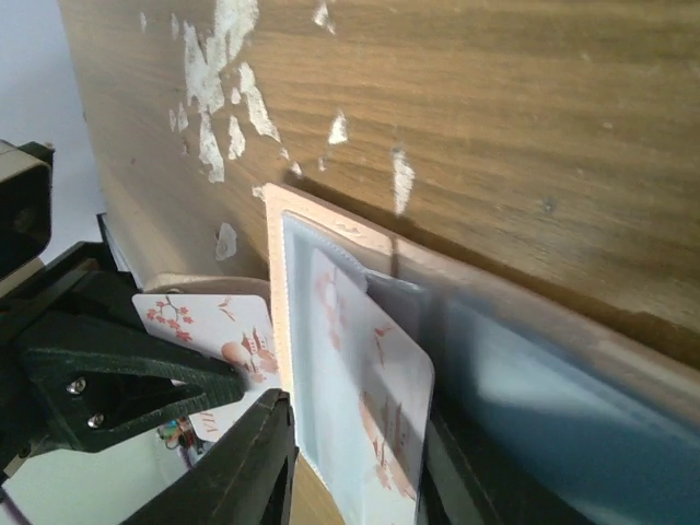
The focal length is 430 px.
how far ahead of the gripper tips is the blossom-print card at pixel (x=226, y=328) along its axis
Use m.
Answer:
~0.062 m
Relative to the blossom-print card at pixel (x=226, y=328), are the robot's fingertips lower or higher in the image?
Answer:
lower
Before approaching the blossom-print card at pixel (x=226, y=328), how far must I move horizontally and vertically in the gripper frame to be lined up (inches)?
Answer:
left: 1.9 in, down: 0.8 in
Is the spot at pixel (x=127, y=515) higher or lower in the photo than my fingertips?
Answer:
lower
